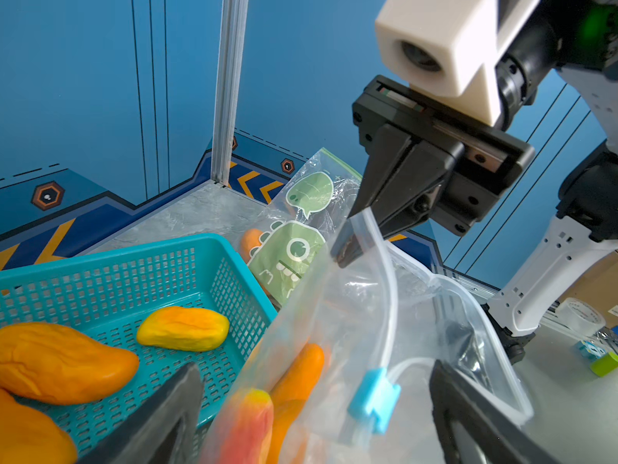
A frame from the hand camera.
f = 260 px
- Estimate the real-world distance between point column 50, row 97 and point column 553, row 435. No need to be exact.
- 982 millimetres
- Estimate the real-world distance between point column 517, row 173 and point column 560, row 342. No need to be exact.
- 844 millimetres
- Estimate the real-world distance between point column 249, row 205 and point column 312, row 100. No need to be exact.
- 325 millimetres
